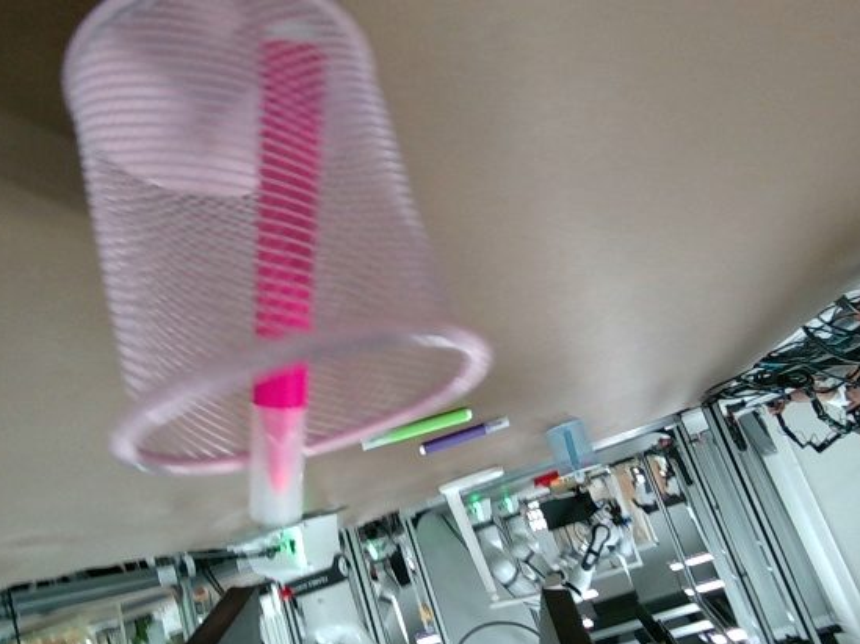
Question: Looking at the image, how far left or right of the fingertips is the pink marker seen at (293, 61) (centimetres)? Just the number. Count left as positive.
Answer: 2.2

